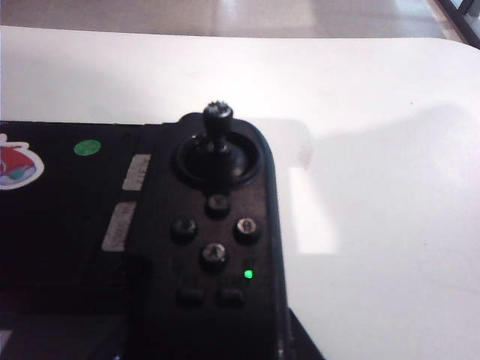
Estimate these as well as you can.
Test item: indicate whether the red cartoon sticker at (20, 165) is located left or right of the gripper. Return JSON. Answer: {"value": "left"}
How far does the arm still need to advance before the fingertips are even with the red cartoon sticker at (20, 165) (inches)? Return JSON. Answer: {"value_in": 1.7}
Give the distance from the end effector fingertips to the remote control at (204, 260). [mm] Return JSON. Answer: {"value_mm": 20}
